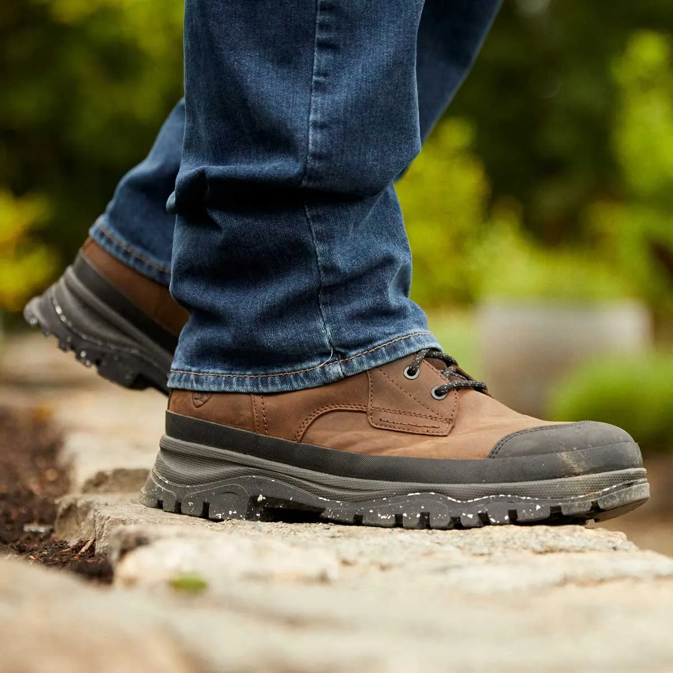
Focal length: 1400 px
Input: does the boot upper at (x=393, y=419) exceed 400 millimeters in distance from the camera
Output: Yes
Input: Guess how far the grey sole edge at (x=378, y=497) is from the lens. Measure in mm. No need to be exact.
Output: 864 millimeters
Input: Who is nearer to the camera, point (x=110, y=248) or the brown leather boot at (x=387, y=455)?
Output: The brown leather boot at (x=387, y=455)
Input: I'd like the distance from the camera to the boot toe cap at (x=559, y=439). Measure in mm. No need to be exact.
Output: 864 millimeters
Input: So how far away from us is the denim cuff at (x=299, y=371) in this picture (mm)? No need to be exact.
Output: 879 millimeters
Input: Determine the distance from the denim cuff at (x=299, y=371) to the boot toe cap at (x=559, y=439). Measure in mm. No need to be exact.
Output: 167 millimeters
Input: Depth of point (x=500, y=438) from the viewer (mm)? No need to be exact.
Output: 869 millimeters
